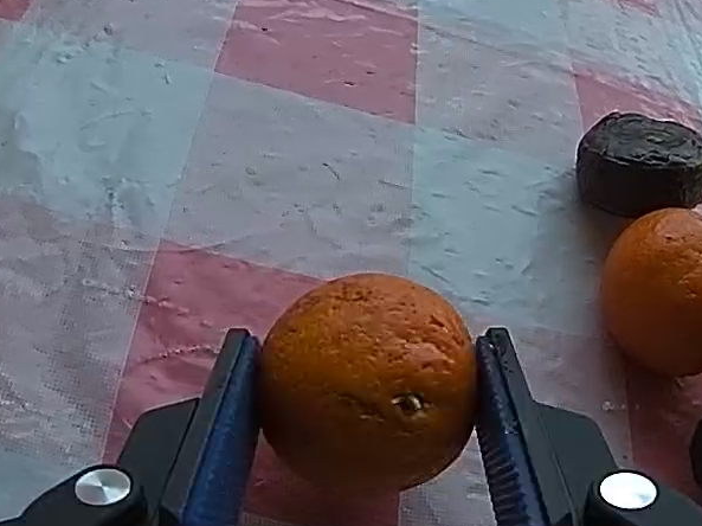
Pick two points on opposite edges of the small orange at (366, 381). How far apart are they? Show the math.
Physical span ≈ 3.5 cm
Edge pixels: (366, 274), (366, 493)
Span in the image = 493 - 274 = 219 px
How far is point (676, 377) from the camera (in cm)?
16.4
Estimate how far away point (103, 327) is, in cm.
13.7
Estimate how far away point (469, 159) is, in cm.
20.1
